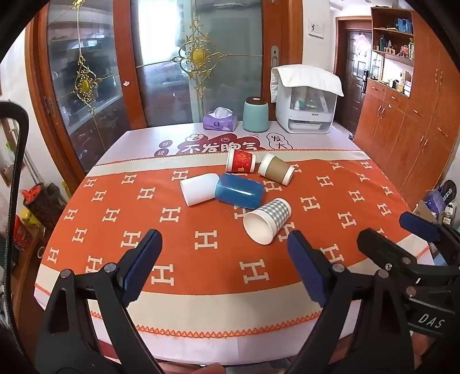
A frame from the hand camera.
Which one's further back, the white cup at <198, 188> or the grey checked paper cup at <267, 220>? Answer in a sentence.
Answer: That would be the white cup.
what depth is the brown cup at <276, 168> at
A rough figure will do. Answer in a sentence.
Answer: The camera is 45 cm from the brown cup at <276, 168>.
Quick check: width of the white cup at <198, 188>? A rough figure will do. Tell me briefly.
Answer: Looks like 8 cm.
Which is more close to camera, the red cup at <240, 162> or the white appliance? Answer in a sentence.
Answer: It looks like the red cup is nearer.
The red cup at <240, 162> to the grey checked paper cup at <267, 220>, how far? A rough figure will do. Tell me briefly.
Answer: approx 22 cm
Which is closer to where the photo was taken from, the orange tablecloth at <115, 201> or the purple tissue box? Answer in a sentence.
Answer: The orange tablecloth sits closer.
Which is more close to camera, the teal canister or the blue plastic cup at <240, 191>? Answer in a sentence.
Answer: Pretty sure it's the blue plastic cup.
